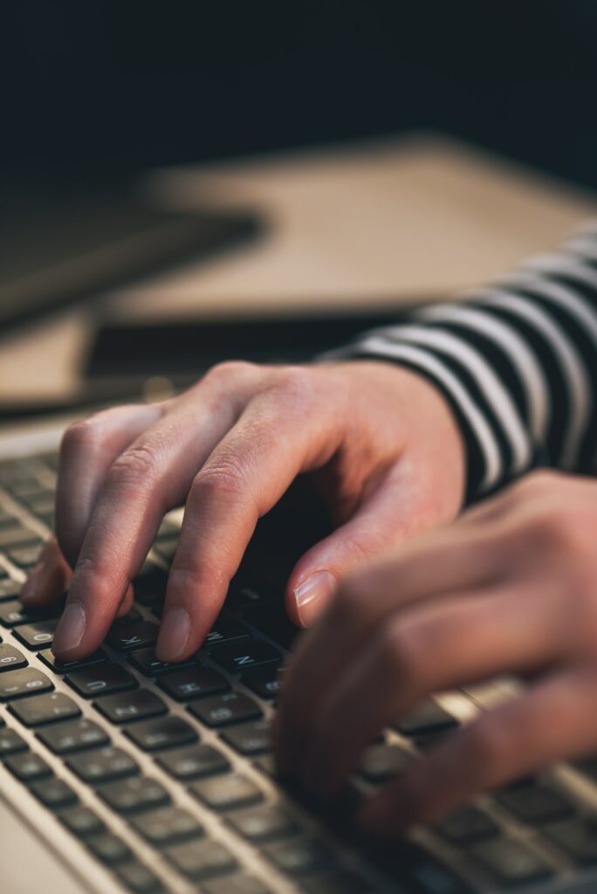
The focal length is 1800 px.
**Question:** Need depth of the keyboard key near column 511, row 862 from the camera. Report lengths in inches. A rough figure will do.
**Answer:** 13 inches

